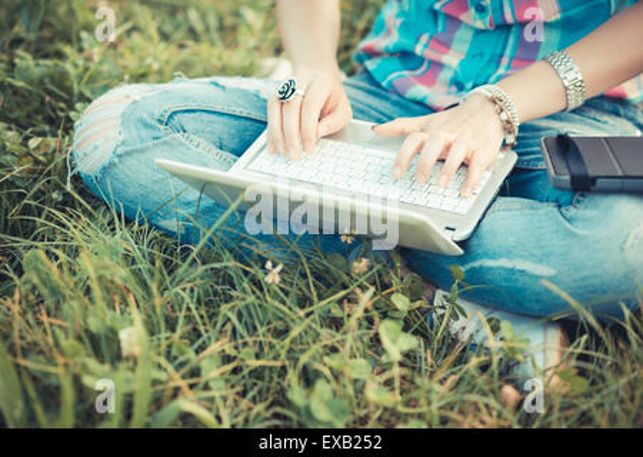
Is the white keyboard out past 400 millimetres from the camera? Reply YES or NO.
YES
How far back from the lens is pixel (x=9, y=176)?
925 millimetres
how far is the silver wristwatch located at (x=569, y=77) from the white keyboard located at (x=367, y=176) in real life
237 millimetres
Which object, pixel (x=622, y=53) or pixel (x=402, y=94), has more distance to the camera?
pixel (x=402, y=94)
For this image, is pixel (x=206, y=110) less than 550 millimetres away from the camera? Reply YES or NO.
NO
how far away is the silver wristwatch located at (x=569, y=77) from the camera in this shot
840 millimetres
